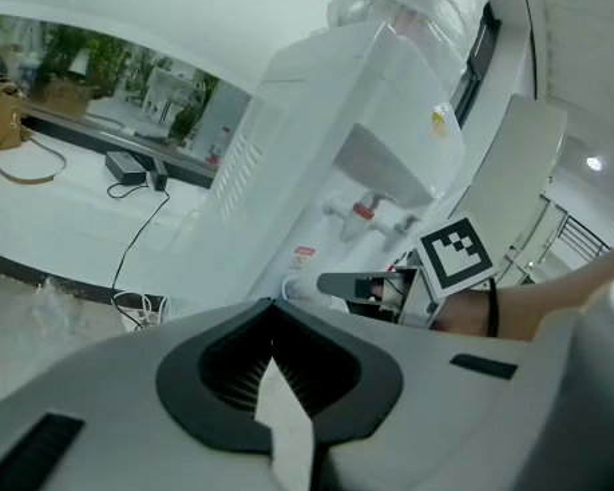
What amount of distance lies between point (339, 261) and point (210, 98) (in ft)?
2.692

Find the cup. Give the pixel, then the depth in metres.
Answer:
(293, 290), 0.308 metres

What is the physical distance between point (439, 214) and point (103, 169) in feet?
5.697

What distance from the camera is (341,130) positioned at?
0.158 meters

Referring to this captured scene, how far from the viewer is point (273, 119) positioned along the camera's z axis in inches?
8.76

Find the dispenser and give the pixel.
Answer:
[348, 122]

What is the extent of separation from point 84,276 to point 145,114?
0.627 metres

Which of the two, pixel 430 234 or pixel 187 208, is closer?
pixel 430 234

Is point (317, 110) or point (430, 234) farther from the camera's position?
point (430, 234)

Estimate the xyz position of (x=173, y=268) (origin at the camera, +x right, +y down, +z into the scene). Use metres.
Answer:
(-0.378, 0.079, 0.508)

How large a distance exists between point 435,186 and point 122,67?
0.980 metres

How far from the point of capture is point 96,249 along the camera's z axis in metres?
0.358

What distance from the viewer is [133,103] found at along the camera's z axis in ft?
1.495

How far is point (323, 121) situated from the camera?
15.3cm

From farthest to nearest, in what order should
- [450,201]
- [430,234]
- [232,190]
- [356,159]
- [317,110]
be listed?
[450,201] → [232,190] → [356,159] → [430,234] → [317,110]

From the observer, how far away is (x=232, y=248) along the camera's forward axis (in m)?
0.250

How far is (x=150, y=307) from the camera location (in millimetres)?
546

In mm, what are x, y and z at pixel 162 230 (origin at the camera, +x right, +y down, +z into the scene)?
(-357, -25, 424)

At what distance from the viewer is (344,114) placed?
148mm
